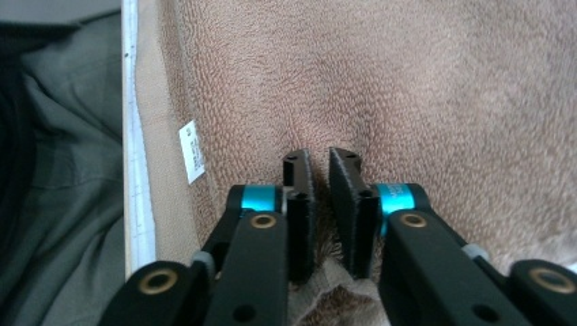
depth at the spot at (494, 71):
6 in
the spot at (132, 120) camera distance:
6 in
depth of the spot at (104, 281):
8 in
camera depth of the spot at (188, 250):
4 in
